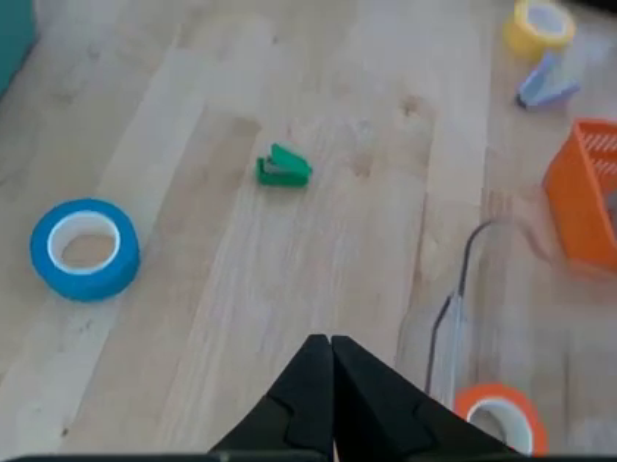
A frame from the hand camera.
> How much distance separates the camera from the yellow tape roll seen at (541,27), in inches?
Depth: 17.7 in.
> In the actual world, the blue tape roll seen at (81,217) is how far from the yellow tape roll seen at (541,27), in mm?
Around 449 mm.
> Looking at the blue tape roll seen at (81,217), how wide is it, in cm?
roughly 6.2 cm
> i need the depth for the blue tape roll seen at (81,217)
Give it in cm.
That's 30.1 cm.
